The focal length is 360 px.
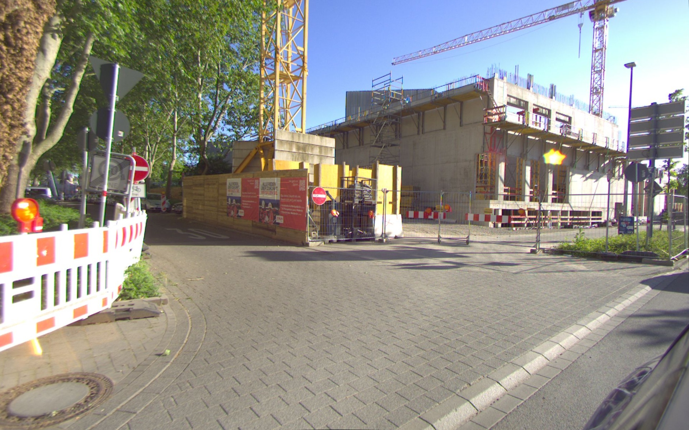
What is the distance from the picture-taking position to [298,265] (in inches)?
313

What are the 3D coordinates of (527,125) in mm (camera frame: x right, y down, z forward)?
(14095, -6191, 26791)

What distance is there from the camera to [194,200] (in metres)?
20.7

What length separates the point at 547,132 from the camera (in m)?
29.7

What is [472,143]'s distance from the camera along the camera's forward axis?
28.8 metres

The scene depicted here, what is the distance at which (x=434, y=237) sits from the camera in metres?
15.6

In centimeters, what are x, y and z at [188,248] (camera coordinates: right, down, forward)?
(-416, 99, 977)

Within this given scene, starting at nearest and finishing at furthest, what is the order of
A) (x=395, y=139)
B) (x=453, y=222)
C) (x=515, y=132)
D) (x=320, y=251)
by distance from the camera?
(x=320, y=251), (x=453, y=222), (x=515, y=132), (x=395, y=139)

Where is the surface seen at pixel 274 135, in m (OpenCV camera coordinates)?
(-3.25, -3.61, 17.74)

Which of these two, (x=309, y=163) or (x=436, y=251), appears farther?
(x=309, y=163)

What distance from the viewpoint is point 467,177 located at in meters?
29.2

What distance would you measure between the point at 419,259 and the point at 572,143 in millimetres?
30337

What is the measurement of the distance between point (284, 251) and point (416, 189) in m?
21.6

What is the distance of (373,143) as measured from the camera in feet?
111

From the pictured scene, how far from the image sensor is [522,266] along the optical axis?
8953 mm

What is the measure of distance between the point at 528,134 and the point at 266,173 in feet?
82.1

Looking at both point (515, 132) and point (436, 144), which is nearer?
point (515, 132)

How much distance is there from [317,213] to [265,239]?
2.72m

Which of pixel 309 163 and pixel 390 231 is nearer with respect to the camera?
pixel 390 231

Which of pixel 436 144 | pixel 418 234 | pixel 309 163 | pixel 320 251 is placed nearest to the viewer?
pixel 320 251

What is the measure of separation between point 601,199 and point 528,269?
38788 mm

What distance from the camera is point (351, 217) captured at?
14533mm

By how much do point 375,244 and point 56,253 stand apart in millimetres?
9840
